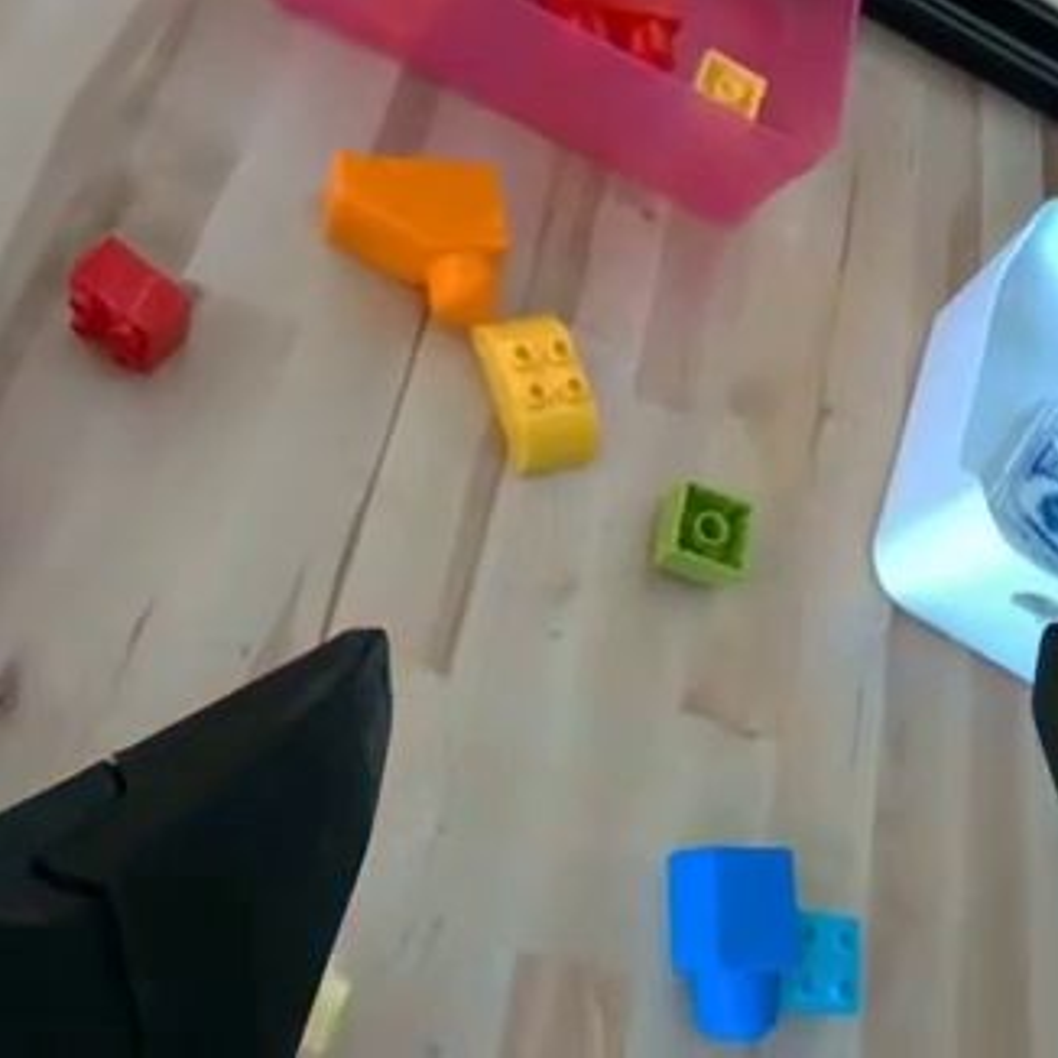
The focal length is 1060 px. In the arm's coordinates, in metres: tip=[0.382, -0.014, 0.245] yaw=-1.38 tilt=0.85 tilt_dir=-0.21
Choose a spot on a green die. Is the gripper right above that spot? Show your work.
Green die: pixel (702, 520)
Spot straight below the gripper: (330, 853)
Error right in the image ≈ 0.125 m
Error up in the image ≈ 0.124 m
Image right, in the arm's axes = (cos(yaw), sin(yaw)) = (cos(-1.38), sin(-1.38)) = (0.190, -0.982)
Image up, in the arm's axes = (-sin(yaw), cos(yaw)) = (0.982, 0.190)
Move = error right · image right + error up · image up = 0.125 · (0.190, -0.982) + 0.124 · (0.982, 0.190) = (0.146, -0.099) m
Goal = tip + move = (0.382, -0.014) + (0.146, -0.099) = (0.528, -0.113) m
Distance to move = √(0.146² + (-0.099)²) = 0.176 m
Lined up (within 0.02 m)? 0.176 ≥ 0.02, so no
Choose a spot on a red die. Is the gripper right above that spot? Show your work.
Red die: pixel (134, 306)
Spot straight below the gripper: (330, 853)
Error right in the image ≈ -0.083 m
Error up in the image ≈ 0.160 m
Image right, in the arm's axes = (cos(yaw), sin(yaw)) = (cos(-1.38), sin(-1.38)) = (0.190, -0.982)
Image up, in the arm's axes = (-sin(yaw), cos(yaw)) = (0.982, 0.190)
Move = error right · image right + error up · image up = -0.083 · (0.190, -0.982) + 0.160 · (0.982, 0.190) = (0.141, 0.112) m
Goal = tip + move = (0.382, -0.014) + (0.141, 0.112) = (0.523, 0.098) m
Distance to move = √(0.141² + 0.112²) = 0.180 m
Lined up (within 0.02 m)? 0.180 ≥ 0.02, so no
